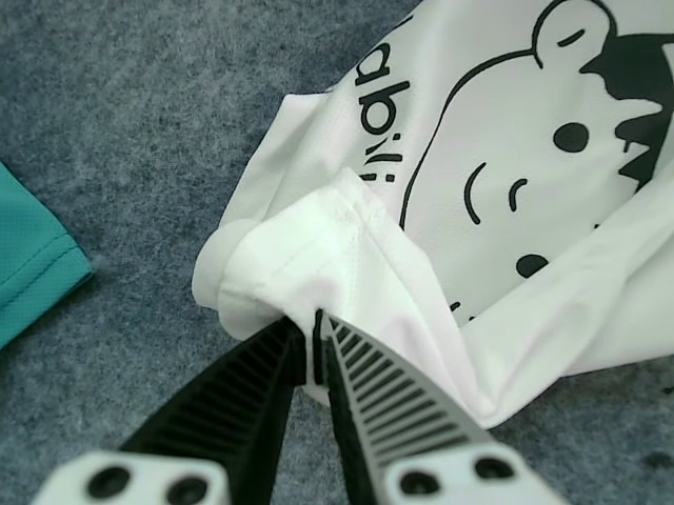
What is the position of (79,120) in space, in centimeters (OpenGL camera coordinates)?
(-9.3, 4.8, -17.9)

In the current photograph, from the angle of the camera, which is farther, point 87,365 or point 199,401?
point 87,365

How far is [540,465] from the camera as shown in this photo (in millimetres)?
169

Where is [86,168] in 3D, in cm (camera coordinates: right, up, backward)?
(-9.0, 3.0, -17.9)

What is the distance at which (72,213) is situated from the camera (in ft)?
0.588

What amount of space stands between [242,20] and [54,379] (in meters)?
0.151

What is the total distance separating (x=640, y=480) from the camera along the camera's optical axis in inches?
6.59

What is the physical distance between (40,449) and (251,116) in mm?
149

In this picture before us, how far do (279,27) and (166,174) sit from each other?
2.68 inches

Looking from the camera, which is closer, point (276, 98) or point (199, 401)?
point (199, 401)

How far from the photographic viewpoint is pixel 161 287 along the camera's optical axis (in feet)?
0.587

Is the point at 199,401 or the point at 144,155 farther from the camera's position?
the point at 144,155

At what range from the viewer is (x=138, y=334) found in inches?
7.07

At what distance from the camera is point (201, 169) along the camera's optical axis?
17.8 cm

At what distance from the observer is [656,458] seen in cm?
16.8

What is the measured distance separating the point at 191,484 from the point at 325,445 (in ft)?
0.367

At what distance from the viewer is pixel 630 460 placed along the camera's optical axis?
168 mm

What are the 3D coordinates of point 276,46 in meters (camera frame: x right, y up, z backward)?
(-0.019, 0.074, -0.177)

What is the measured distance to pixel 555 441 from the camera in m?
0.169

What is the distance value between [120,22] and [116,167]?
54 mm
